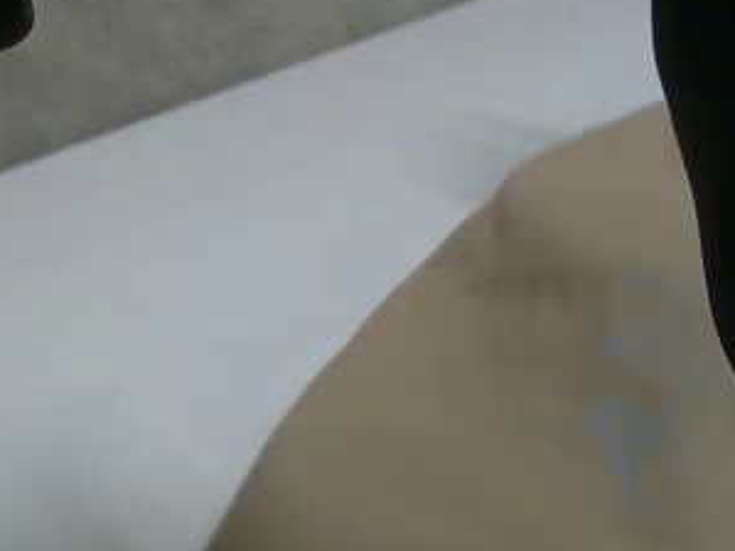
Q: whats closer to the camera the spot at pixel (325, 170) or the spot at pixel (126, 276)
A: spot at pixel (126, 276)
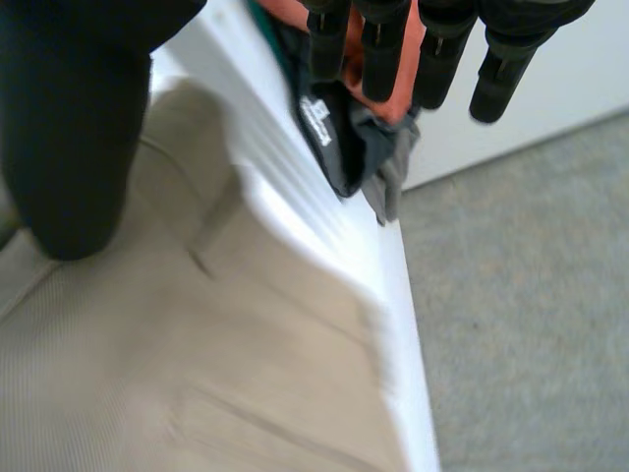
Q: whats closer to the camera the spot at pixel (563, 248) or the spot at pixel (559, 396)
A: spot at pixel (559, 396)
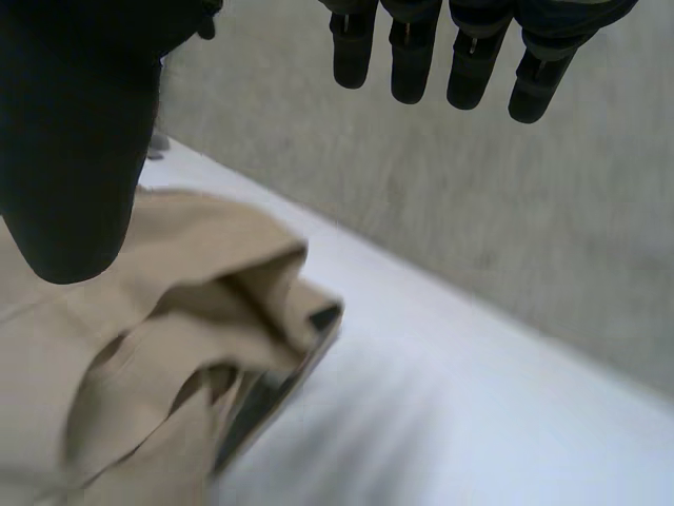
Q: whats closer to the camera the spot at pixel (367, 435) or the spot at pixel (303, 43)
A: spot at pixel (367, 435)
